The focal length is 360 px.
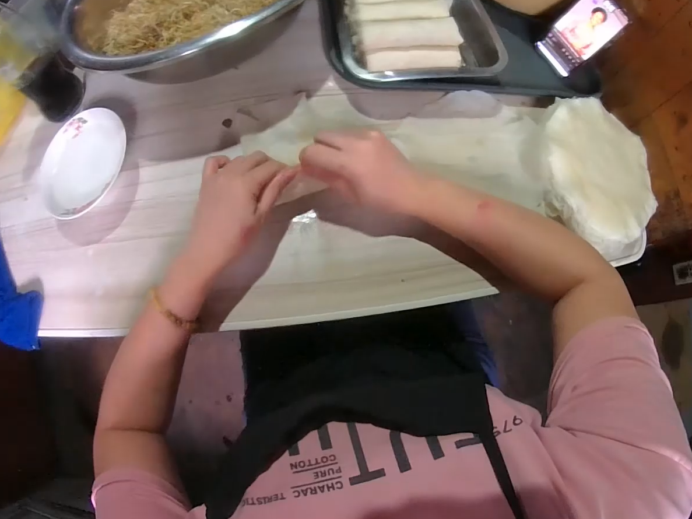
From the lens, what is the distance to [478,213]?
0.33m

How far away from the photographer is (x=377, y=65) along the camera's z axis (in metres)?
0.36

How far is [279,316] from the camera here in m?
0.38

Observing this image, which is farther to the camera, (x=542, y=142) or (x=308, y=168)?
(x=542, y=142)

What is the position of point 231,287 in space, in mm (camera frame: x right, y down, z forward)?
(-118, 29, 354)

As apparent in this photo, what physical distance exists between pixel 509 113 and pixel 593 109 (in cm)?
13.9

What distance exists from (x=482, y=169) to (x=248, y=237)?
0.29m

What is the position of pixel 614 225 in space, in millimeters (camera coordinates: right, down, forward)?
(344, -38, 363)

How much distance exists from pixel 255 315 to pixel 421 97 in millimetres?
333

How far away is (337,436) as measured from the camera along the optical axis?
0.783ft

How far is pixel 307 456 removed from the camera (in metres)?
0.23

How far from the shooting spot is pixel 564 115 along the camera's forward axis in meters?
0.38

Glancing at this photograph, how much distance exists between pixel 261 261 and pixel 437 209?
0.618 ft

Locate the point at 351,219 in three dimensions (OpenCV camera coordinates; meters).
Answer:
(0.006, -0.044, 0.392)

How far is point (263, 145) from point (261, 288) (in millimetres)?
165

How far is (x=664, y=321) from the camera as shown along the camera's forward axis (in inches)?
47.09

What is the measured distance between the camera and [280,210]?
0.36 meters

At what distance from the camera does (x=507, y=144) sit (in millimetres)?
420

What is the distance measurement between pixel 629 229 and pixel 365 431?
411 millimetres
